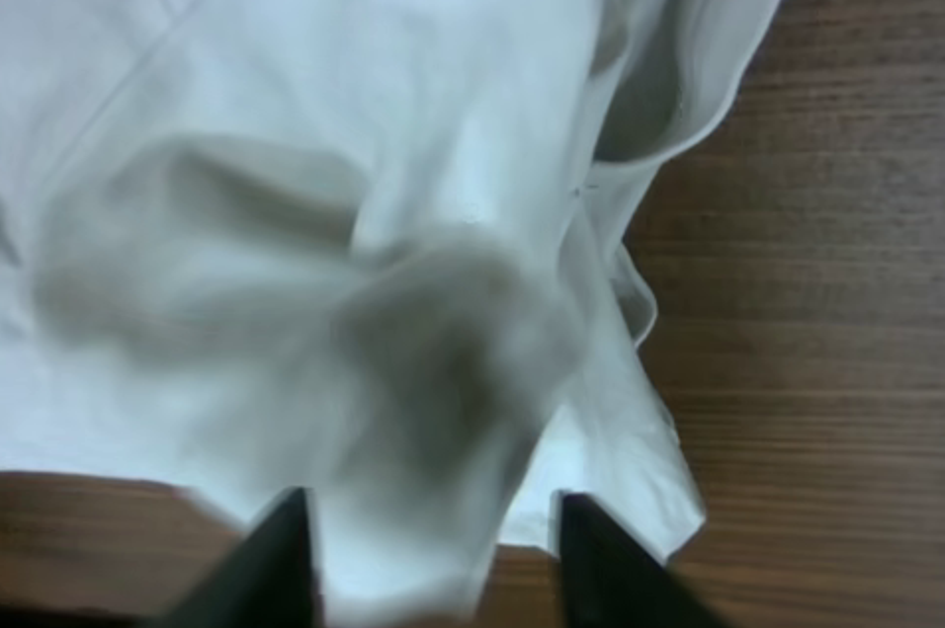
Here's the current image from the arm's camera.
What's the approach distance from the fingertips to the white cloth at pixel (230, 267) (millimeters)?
75 millimeters.

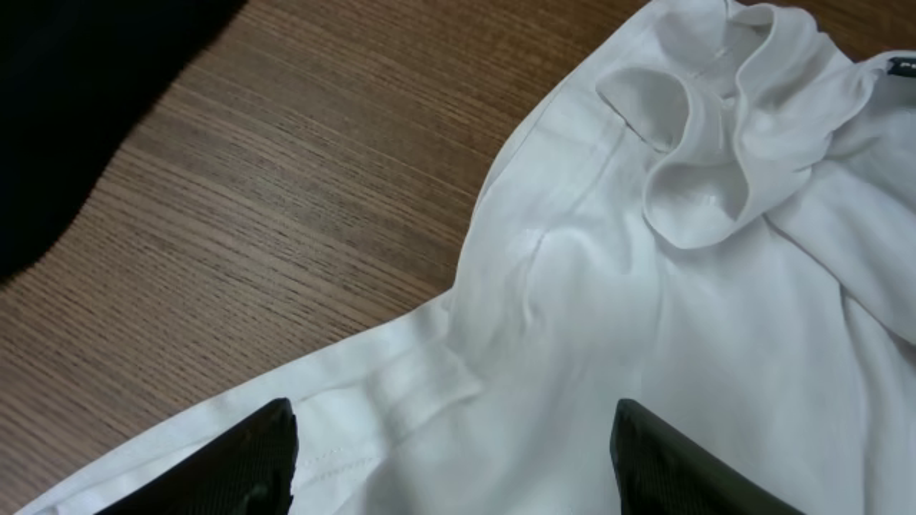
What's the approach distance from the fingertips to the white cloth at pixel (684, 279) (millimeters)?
64 millimeters.

